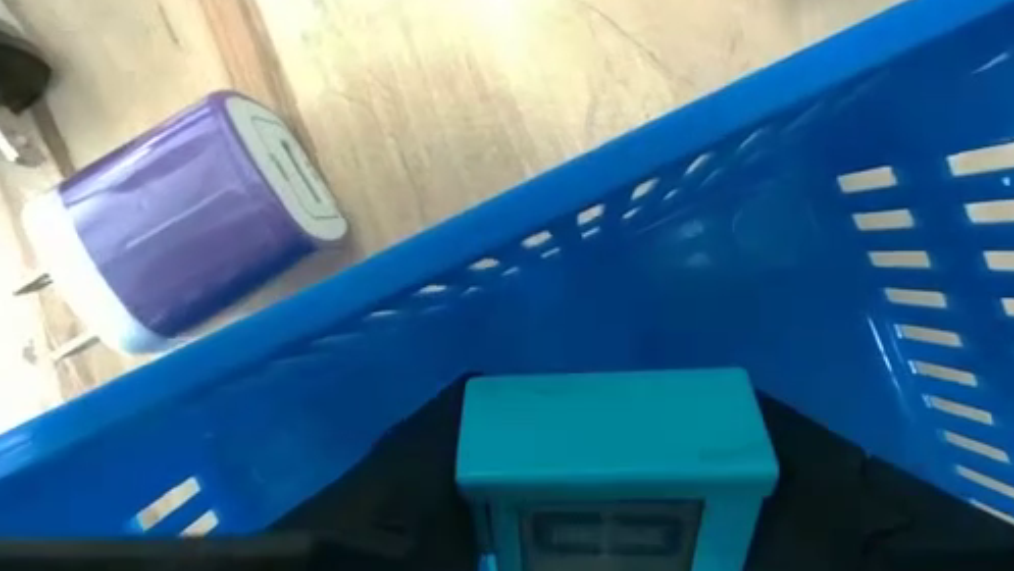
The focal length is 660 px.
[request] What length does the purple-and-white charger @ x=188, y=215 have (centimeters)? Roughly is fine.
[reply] I'd put the purple-and-white charger @ x=188, y=215 at 4 centimeters.
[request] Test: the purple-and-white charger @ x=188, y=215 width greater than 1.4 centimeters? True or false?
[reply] true
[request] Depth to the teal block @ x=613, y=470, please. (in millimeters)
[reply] 67 millimeters or so.
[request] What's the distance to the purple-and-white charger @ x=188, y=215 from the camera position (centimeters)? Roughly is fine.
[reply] Estimated at 9 centimeters.
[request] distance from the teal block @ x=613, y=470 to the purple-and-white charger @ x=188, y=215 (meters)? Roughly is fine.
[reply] Approximately 0.07 meters.
